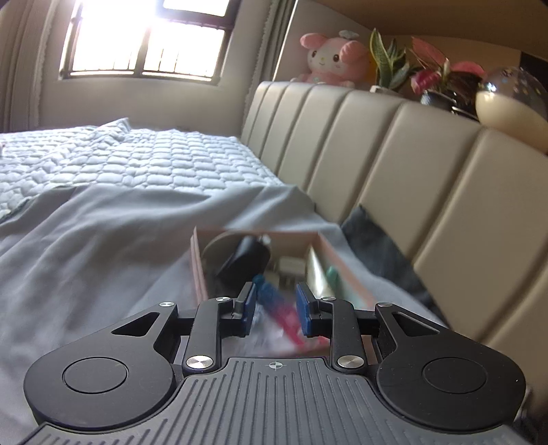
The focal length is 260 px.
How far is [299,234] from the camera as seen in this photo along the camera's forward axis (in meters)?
0.39

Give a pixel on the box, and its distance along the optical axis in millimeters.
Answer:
(346, 270), 339 millimeters

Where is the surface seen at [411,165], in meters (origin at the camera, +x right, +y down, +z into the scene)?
(0.243, -0.106, 0.397)

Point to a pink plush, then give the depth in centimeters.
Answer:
(329, 60), 100.2 centimeters

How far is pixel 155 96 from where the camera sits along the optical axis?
1.70m

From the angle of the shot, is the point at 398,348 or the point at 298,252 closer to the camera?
the point at 398,348

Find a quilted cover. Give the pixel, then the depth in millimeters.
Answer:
(137, 157), 721 millimeters

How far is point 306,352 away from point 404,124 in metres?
0.43

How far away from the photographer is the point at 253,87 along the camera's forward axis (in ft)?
6.01

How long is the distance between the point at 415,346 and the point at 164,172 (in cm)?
71.5

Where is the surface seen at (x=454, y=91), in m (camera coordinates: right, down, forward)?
(0.456, -0.338, 0.460)

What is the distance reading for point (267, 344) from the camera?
0.785 ft

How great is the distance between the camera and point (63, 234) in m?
0.28

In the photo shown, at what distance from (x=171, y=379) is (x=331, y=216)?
0.57m

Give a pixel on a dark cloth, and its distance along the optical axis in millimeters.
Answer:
(380, 246), 445 millimeters

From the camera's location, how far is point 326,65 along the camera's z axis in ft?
3.37

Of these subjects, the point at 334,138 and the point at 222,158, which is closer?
the point at 334,138

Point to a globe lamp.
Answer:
(510, 99)

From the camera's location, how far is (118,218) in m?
0.34

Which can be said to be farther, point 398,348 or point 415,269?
point 415,269

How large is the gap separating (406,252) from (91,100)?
2.26 m

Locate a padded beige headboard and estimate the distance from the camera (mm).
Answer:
(394,154), 435 mm

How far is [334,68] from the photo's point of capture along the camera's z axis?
3.311ft
